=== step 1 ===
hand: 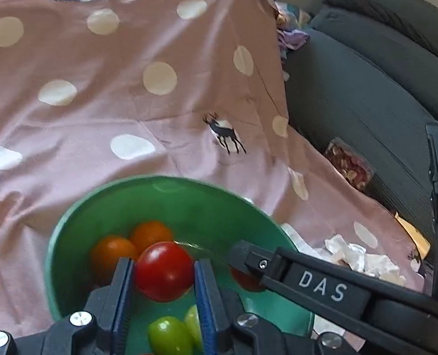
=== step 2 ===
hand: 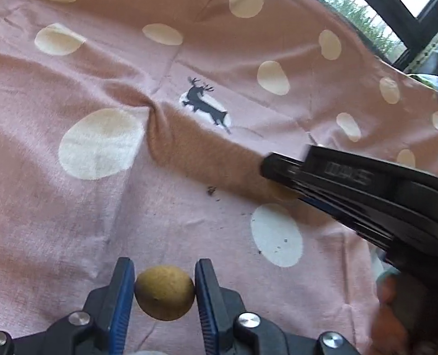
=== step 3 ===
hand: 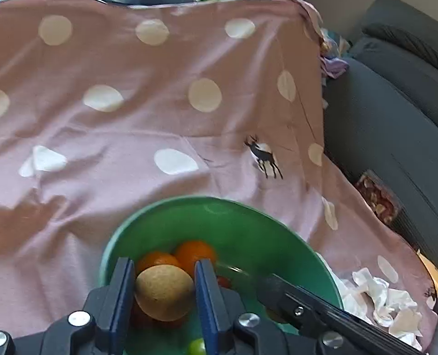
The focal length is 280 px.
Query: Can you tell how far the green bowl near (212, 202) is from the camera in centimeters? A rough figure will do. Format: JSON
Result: {"answer_cm": 26}
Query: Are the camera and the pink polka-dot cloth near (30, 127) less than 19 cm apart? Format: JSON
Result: {"answer": false}
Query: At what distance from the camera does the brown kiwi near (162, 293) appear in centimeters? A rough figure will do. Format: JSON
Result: {"answer_cm": 11}
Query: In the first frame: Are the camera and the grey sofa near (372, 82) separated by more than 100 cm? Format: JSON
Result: {"answer": false}
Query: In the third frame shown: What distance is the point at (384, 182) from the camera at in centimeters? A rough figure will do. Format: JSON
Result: {"answer_cm": 57}
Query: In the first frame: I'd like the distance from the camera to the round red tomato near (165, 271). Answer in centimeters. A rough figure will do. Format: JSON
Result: {"answer_cm": 11}
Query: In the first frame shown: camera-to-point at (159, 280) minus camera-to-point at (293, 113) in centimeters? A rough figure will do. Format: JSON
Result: {"answer_cm": -56}
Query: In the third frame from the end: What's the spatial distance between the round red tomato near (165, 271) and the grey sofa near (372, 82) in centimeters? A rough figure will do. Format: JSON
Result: {"answer_cm": 76}
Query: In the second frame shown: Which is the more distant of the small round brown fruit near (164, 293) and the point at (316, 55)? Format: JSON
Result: {"answer": "point at (316, 55)"}
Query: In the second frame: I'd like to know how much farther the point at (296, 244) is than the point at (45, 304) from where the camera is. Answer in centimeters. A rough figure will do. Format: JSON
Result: {"answer_cm": 16}
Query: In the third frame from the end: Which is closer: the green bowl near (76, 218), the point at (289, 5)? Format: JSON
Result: {"answer": "green bowl near (76, 218)"}
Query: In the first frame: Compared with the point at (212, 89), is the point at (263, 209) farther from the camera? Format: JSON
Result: {"answer": false}
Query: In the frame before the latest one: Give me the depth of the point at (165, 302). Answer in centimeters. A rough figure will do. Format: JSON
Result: {"answer_cm": 10}
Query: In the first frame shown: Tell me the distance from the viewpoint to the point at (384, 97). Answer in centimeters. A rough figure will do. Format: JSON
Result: {"answer_cm": 63}
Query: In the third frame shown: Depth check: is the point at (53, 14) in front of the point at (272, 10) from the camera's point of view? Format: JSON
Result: {"answer": true}
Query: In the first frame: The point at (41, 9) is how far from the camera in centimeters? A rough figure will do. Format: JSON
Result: {"answer_cm": 39}
